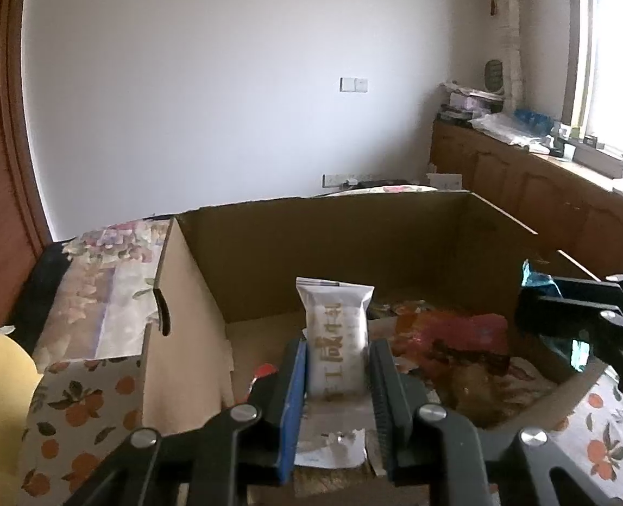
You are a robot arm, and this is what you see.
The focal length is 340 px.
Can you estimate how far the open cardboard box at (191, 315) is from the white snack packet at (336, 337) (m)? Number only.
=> 0.14
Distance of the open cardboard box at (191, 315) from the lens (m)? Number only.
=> 0.23
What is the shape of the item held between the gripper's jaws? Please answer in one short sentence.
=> It is a narrow, upright rectangle.
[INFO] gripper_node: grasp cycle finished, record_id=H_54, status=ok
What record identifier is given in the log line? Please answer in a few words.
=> H_54
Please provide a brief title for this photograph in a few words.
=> Robotic Gripper at Work Indoors
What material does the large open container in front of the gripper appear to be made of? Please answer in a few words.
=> Brown cardboard
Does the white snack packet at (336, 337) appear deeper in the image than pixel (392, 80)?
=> no
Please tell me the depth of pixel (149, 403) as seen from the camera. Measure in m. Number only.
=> 0.12
